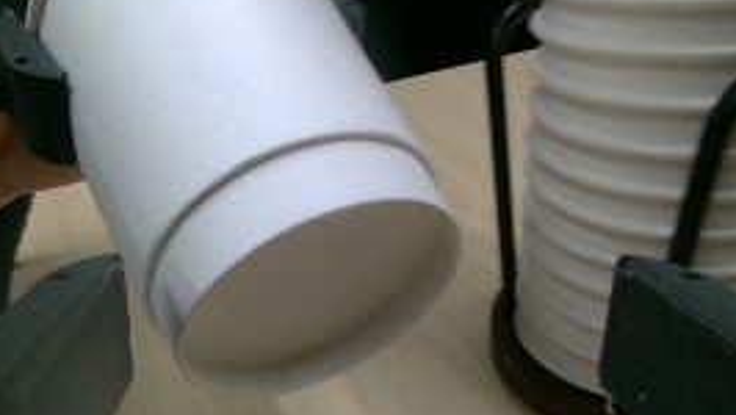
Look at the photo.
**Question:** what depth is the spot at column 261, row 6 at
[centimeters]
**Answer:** 11.8 cm

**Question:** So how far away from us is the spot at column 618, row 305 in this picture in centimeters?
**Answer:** 9.6 cm

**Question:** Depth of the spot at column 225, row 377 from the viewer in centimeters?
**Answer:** 12.0 cm

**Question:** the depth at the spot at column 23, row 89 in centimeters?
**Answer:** 12.4 cm

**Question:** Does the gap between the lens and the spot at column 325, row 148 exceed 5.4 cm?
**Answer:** Yes

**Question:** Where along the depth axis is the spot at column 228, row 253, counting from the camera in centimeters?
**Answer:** 9.8 cm

